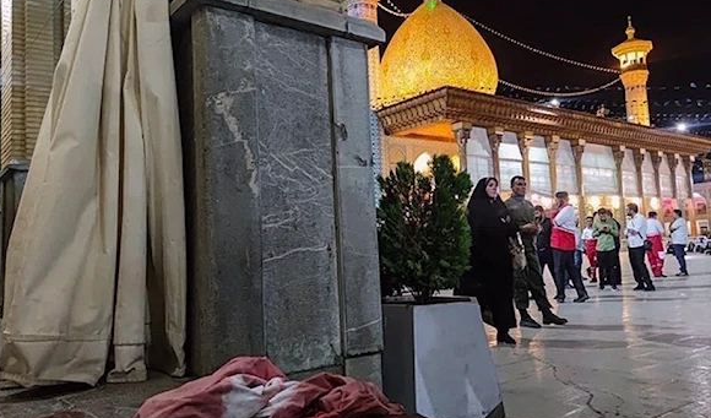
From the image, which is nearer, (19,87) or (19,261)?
(19,261)

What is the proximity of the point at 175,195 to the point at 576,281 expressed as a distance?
7733 millimetres

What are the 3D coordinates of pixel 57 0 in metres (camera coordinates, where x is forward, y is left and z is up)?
(6.60, 3.29, 2.30)

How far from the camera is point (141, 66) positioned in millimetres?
2226

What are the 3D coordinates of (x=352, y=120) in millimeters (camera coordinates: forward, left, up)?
(2534, 13, 373)

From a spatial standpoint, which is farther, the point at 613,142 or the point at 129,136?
the point at 613,142

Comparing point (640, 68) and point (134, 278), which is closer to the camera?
point (134, 278)

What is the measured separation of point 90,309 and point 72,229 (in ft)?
0.91

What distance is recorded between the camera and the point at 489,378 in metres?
2.89

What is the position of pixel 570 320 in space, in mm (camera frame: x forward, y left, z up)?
(6622, -2368, -1228)

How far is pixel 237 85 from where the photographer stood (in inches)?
85.0

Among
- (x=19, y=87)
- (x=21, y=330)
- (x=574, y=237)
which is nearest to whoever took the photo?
(x=21, y=330)

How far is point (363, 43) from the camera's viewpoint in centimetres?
265

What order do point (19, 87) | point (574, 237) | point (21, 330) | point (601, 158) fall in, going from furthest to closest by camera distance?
point (601, 158)
point (574, 237)
point (19, 87)
point (21, 330)

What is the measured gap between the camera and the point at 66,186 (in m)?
2.03

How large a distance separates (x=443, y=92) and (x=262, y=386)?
12986 millimetres

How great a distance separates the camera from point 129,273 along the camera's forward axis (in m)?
2.08

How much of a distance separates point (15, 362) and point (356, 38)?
178 centimetres

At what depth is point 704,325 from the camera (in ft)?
18.9

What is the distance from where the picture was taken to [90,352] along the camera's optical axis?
78.7 inches

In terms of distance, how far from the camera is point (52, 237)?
6.55 ft

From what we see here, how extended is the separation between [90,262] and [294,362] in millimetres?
811

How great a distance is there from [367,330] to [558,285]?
712 cm
